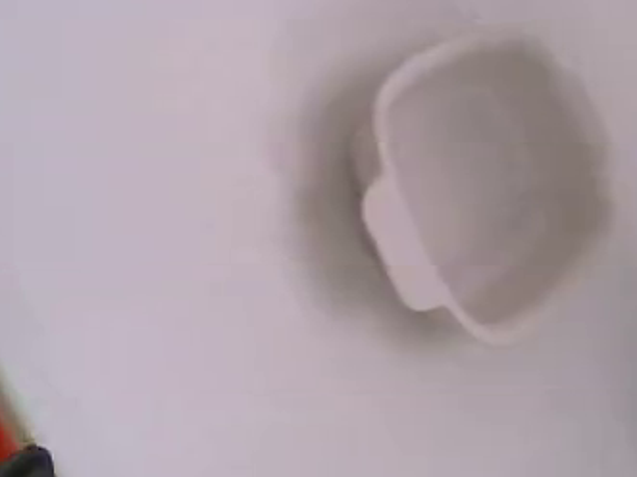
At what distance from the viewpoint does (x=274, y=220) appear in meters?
0.332

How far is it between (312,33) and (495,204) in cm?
14.9

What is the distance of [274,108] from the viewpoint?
1.140 ft

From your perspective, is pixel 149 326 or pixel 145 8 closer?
pixel 149 326

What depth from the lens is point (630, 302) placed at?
525 millimetres

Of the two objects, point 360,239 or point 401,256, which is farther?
point 360,239

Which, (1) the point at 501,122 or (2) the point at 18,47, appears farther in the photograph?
(1) the point at 501,122

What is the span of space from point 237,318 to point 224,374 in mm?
23

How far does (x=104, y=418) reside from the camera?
264mm

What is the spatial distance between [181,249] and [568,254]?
0.233 m

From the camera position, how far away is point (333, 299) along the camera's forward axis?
1.125ft

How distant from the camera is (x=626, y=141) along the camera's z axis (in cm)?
58.7

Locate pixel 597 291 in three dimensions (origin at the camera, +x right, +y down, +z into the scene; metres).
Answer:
(0.191, 0.037, 0.496)

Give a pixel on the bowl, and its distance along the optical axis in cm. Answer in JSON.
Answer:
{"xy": [476, 195], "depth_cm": 42.9}

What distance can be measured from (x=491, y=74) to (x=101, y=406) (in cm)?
29.1

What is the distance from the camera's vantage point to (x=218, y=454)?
0.946ft

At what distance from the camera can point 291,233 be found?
336mm

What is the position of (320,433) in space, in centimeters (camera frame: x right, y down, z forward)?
(0.1, 8.2, 32.0)
